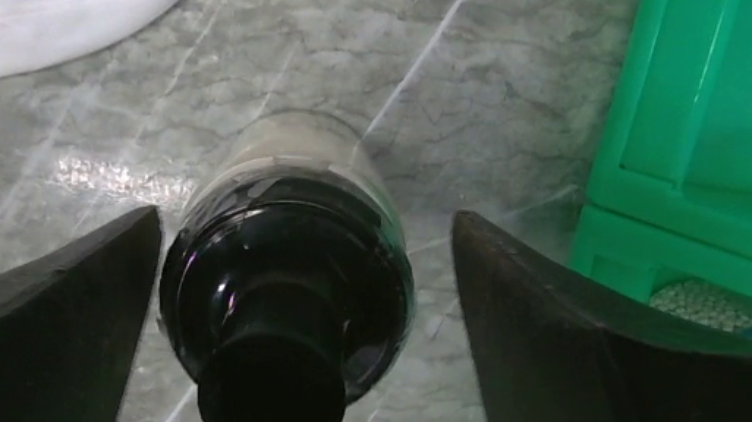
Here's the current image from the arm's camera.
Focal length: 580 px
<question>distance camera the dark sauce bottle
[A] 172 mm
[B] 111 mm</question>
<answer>[B]</answer>
